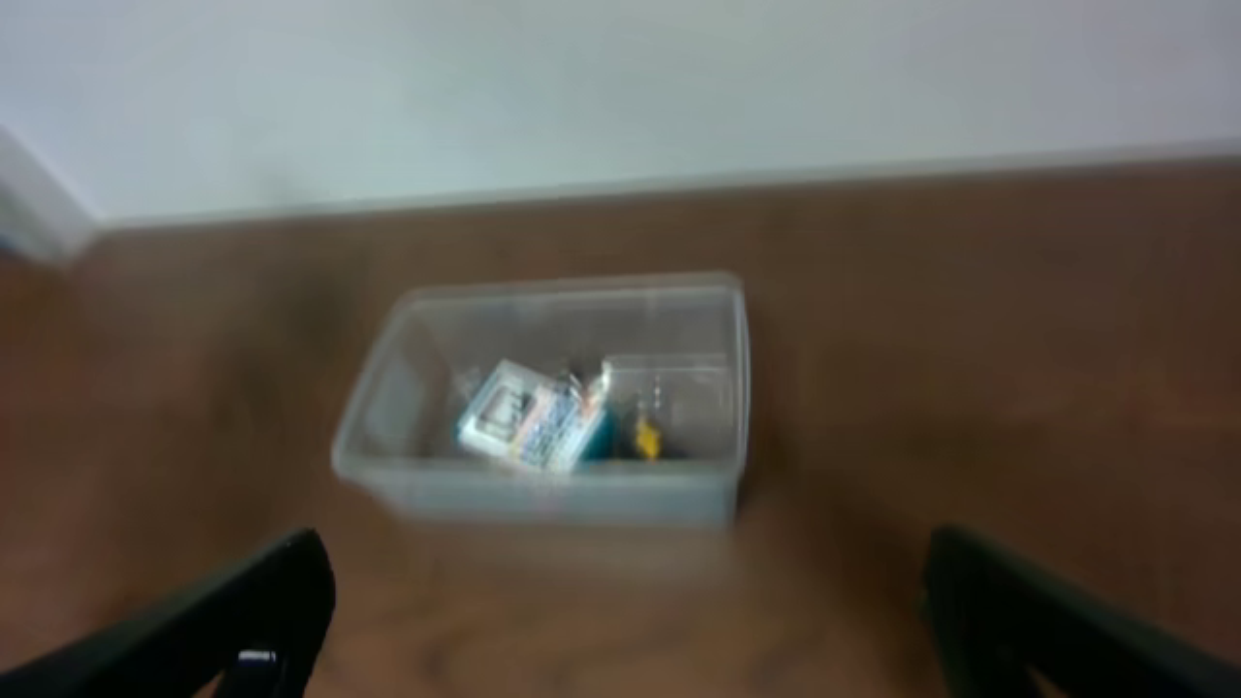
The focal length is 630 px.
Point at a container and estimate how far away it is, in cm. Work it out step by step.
Pixel: (652, 328)
Opposite edges: (540, 284), (540, 518)
Apparent span = 518 - 284 = 234 px
Real span ≈ 20.4 cm
Distance = focal length × real span / apparent span = 630 × 20.4 / 234 = 54.9 cm
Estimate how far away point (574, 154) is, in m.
0.801
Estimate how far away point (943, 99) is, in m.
0.672
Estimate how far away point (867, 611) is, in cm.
42.8
